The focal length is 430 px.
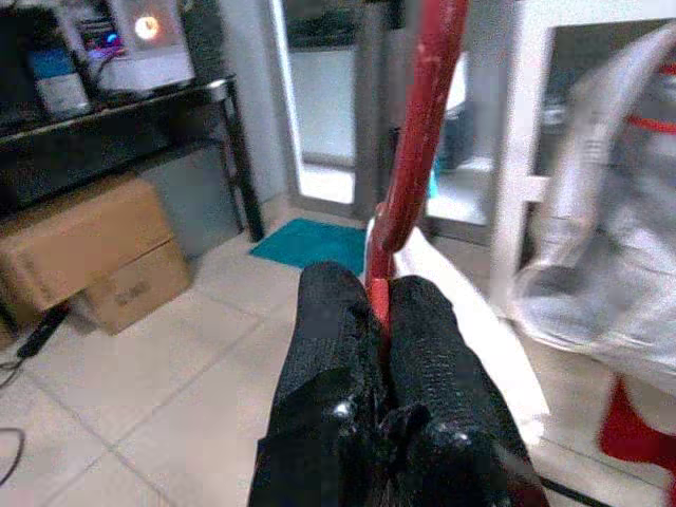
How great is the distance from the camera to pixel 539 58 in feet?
2.634

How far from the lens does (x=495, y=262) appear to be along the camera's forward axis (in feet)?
3.387

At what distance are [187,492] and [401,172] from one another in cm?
100.0

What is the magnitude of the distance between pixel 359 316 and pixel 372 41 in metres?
1.234

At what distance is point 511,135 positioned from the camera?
88.4cm

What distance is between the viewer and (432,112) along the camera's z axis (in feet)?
0.205

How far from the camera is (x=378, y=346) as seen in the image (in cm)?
7.2

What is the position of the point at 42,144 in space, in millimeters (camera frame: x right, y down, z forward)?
(-747, -262, 1076)

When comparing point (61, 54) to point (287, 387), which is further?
point (61, 54)

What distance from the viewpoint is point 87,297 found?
1.219 meters

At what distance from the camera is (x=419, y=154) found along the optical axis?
65 mm

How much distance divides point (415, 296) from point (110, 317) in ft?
4.563

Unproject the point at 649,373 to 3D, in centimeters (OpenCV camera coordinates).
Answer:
(28.1, 11.4, 38.3)

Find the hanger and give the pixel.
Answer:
[417, 136]

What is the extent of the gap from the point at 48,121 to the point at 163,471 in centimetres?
88.0

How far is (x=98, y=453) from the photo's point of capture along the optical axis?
37.97 inches

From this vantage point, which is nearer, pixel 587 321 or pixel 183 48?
pixel 587 321

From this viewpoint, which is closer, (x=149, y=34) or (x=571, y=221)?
(x=571, y=221)
